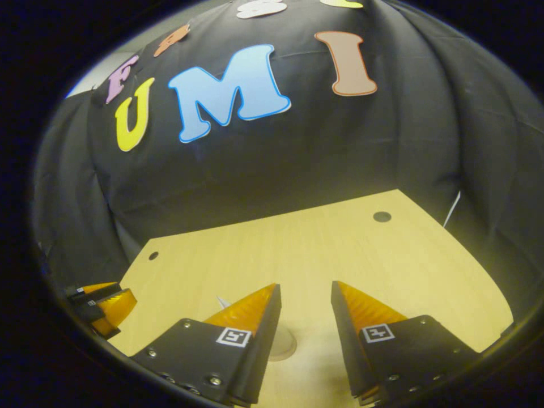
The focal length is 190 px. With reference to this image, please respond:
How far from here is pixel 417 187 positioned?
0.52m

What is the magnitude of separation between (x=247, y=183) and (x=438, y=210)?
0.74 m

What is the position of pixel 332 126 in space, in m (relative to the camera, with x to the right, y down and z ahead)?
(0.166, -0.258, 0.477)

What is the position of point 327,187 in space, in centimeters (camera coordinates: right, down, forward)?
(17.8, -6.3, 58.5)

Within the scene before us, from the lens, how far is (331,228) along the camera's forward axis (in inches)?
18.92

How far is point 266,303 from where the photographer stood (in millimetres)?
107

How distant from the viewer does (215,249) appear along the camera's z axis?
0.56m

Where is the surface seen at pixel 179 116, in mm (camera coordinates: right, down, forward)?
(-308, -328, 492)

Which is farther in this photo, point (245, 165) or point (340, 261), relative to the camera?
point (245, 165)

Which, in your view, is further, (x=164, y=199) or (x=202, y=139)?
(x=164, y=199)

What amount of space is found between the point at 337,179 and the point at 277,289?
50.6 cm

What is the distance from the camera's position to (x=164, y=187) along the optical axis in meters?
0.65

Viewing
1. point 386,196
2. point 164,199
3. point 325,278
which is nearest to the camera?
point 325,278

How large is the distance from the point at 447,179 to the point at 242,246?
768 mm

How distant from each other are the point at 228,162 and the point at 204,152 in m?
0.09

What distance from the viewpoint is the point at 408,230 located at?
355mm

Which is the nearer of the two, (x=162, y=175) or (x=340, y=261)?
(x=340, y=261)

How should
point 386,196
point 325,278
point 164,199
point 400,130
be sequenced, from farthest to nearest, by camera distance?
point 164,199
point 386,196
point 400,130
point 325,278

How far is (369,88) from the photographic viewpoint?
38.4 cm

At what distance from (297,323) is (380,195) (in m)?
0.51

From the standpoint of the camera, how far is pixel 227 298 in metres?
0.35

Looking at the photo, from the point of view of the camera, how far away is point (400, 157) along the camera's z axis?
0.48 m

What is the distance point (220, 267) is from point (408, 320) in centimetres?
47.5
